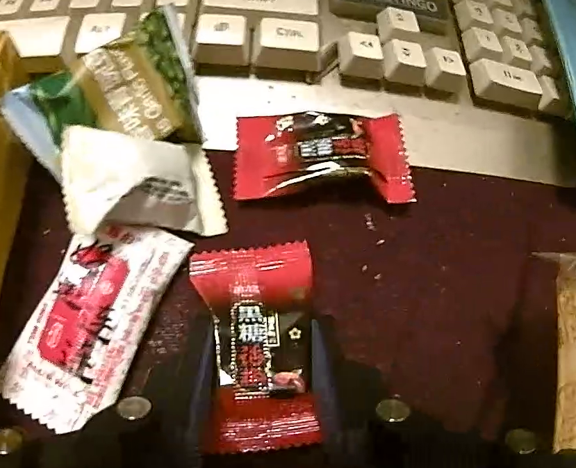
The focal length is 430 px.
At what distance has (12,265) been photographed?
122 mm

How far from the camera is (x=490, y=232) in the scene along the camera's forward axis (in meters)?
0.157

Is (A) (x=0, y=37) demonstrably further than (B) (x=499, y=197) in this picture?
No

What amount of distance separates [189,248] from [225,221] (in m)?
0.016

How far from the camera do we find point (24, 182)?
127 millimetres

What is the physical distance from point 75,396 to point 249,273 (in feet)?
0.209

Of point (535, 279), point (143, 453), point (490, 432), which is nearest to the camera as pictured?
point (143, 453)

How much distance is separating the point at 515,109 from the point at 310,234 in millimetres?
123

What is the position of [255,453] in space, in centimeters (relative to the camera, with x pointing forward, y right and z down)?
(11.3, -0.9, 6.4)

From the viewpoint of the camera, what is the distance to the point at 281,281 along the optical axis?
0.124 metres

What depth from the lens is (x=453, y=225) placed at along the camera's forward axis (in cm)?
15.5

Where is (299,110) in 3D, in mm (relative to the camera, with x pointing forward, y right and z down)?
(160, 5, -47)

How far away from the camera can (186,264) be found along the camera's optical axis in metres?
0.132

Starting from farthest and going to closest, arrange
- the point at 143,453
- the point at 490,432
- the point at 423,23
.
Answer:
the point at 423,23, the point at 490,432, the point at 143,453

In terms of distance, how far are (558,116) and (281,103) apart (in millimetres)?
139

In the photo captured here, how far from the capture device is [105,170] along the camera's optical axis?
0.108 m

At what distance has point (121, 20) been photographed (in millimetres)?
141

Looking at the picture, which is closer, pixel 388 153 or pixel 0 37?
pixel 0 37

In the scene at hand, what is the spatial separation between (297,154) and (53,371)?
0.344 ft

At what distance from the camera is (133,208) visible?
11.7 centimetres

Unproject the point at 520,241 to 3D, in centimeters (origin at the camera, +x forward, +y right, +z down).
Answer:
(15.8, 9.5, 0.4)

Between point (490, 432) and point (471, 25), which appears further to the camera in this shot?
point (471, 25)

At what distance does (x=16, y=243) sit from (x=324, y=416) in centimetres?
11.3
